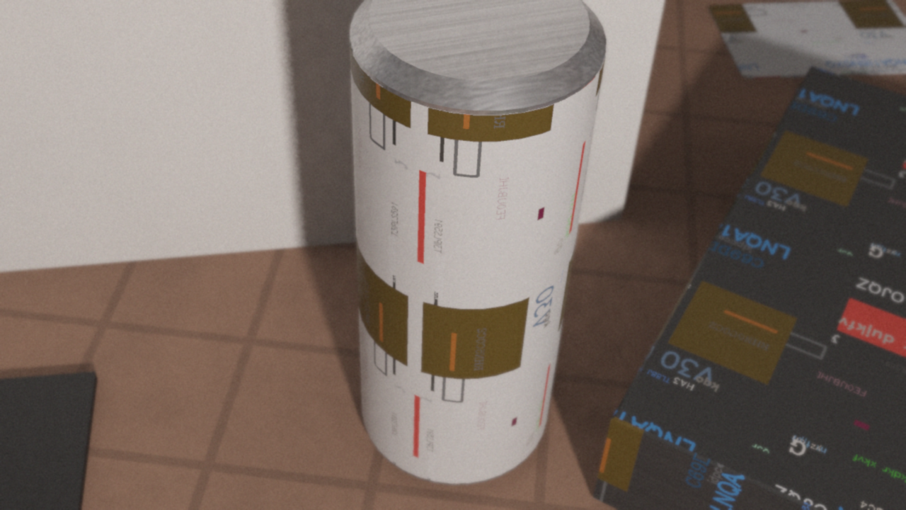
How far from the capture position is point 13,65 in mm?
298

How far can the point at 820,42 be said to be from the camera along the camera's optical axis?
46.1 cm

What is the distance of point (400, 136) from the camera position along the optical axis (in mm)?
216

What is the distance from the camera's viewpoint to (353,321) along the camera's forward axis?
1.116ft

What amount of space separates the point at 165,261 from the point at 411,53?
173 millimetres

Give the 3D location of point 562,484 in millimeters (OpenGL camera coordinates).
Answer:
(30, -63, -300)

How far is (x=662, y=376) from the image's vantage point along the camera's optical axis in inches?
11.08

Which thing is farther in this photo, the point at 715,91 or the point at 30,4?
the point at 715,91

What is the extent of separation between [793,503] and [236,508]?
0.143 metres

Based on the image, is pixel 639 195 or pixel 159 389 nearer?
pixel 159 389

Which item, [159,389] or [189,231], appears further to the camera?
[189,231]

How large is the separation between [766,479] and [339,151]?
0.159 meters

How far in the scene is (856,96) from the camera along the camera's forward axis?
373 millimetres

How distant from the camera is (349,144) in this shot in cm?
33.6

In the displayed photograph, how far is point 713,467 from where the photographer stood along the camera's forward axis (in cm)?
26.4

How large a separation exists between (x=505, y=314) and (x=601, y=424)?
0.270 feet

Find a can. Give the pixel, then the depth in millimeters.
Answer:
(467,220), 225 millimeters

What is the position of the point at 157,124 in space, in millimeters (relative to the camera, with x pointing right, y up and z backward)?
(-87, 38, -319)
